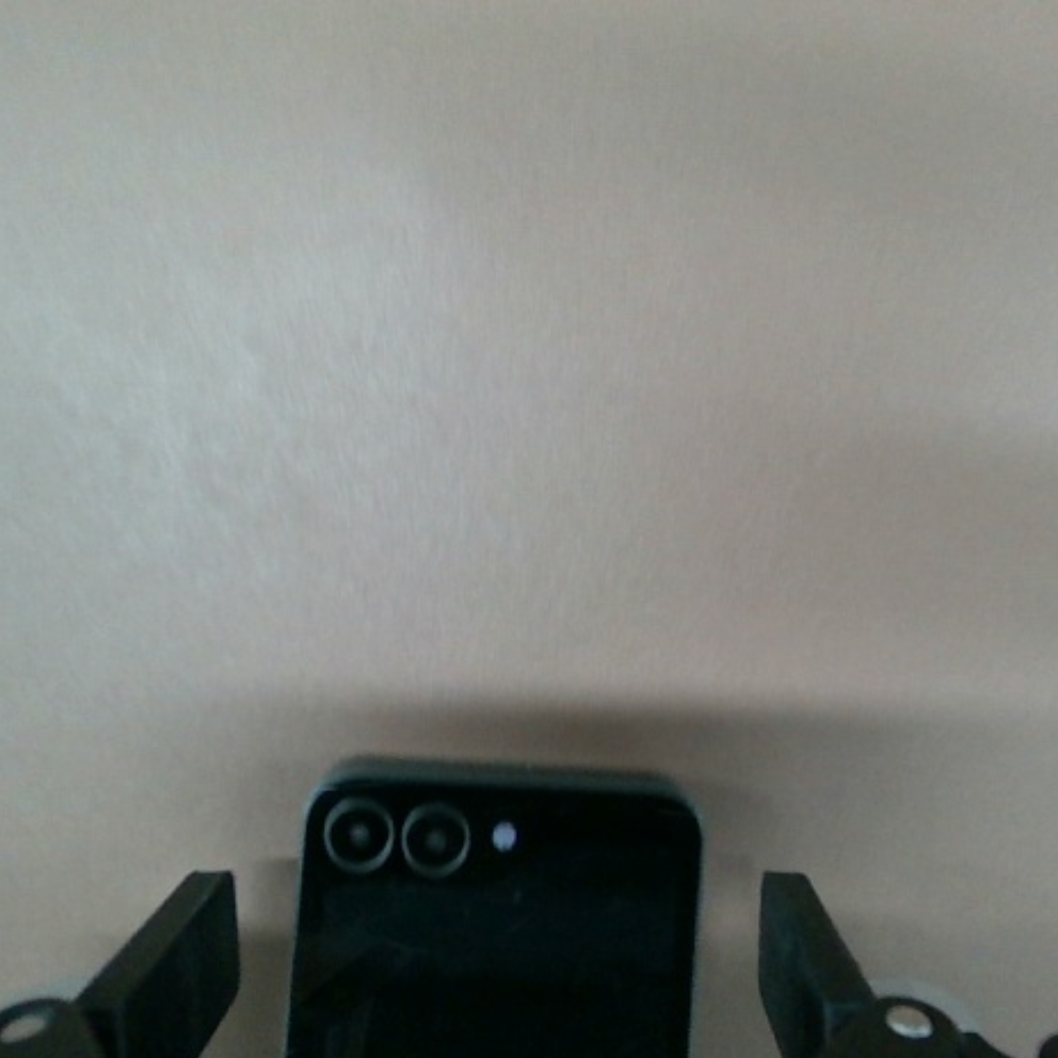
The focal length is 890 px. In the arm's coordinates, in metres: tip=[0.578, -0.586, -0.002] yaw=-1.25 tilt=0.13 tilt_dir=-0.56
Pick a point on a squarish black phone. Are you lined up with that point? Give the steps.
Squarish black phone: at (494, 949)
Where the gripper would land: (499, 893)
Error right in the image ≈ -0.001 m
Error up in the image ≈ -0.004 m
Image right, in the arm's axes = (cos(yaw), sin(yaw)) = (cos(-1.25), sin(-1.25)) = (0.315, -0.949)
Image up, in the arm's axes = (-sin(yaw), cos(yaw)) = (0.949, 0.315)
Move = error right × image right + error up × image up = -0.001 × (0.315, -0.949) + (-0.004) × (0.949, 0.315) = (-0.004, 0.000) m
Target = tip + move = (0.578, -0.586) + (-0.004, 0.000) = (0.574, -0.586) m
Distance to move = √((-0.004)² + 0.000²) = 0.004 m
Lined up (within 0.02 m)? 0.004 < 0.02, so yes
